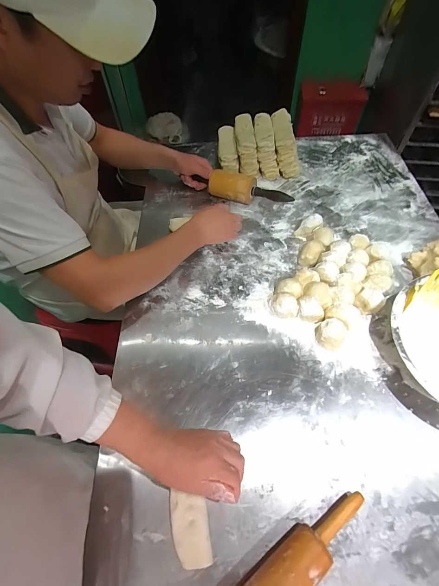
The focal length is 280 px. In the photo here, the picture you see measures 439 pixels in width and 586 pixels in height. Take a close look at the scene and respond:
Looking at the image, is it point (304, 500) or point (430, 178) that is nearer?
point (304, 500)

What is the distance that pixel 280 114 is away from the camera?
86.1cm

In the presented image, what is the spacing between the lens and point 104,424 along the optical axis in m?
0.345

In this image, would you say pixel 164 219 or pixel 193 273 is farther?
pixel 164 219

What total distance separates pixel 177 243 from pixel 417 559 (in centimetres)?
64.2

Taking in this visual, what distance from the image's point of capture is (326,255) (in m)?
0.636

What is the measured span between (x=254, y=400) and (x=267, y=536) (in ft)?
0.623

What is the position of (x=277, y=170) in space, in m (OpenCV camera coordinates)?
(0.173, -0.364, 0.839)

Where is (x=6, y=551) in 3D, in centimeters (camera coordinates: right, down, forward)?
(-17.5, 21.2, 23.1)

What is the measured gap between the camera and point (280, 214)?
2.528ft

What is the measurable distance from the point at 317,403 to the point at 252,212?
20.02 inches

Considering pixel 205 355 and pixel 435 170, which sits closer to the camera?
pixel 205 355

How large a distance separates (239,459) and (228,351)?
20.7cm

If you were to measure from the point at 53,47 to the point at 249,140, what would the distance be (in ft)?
1.677

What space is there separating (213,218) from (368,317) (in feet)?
1.314

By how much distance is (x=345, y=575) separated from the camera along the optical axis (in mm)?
389

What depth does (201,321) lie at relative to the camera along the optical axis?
23.77 inches

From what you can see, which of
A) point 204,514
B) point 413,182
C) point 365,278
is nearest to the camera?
point 204,514

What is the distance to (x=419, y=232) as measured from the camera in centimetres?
72.0

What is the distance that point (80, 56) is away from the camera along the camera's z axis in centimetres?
41.8

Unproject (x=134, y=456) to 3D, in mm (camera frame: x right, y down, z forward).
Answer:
(-108, 208, 358)

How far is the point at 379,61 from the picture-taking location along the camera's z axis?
4.882 ft

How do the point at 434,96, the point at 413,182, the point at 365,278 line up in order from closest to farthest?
the point at 365,278
the point at 413,182
the point at 434,96
